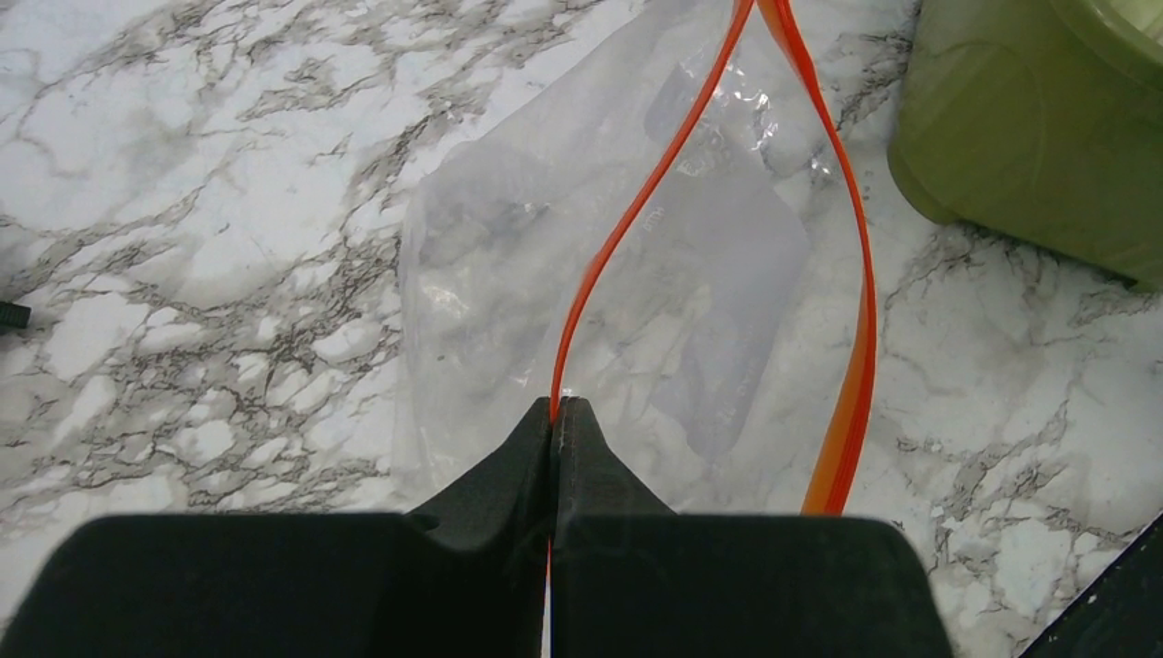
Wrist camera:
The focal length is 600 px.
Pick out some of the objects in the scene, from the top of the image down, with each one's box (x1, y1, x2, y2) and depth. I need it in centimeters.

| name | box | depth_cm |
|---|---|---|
| green plastic bin | [889, 0, 1163, 289] | 29.3 |
| clear plastic bag | [395, 0, 860, 507] | 37.0 |

